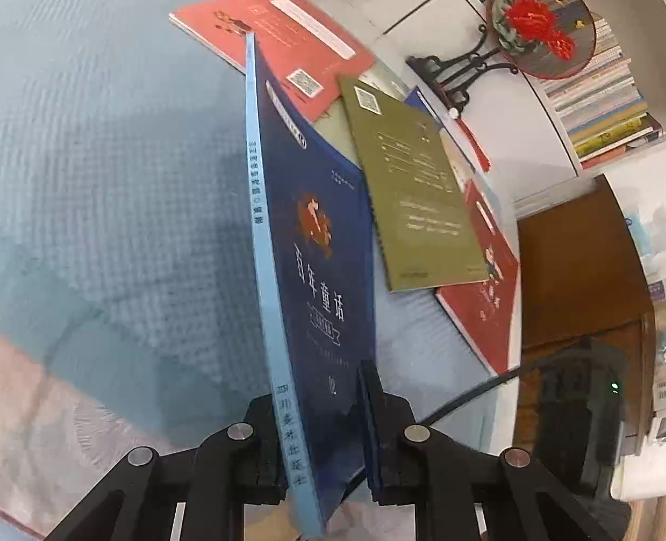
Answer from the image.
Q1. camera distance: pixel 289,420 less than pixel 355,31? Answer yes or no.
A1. yes

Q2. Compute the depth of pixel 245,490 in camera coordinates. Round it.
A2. approximately 0.06 meters

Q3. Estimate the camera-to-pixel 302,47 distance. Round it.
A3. approximately 0.28 meters

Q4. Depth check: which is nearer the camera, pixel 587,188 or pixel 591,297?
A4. pixel 591,297

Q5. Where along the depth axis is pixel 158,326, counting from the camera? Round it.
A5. approximately 0.14 meters

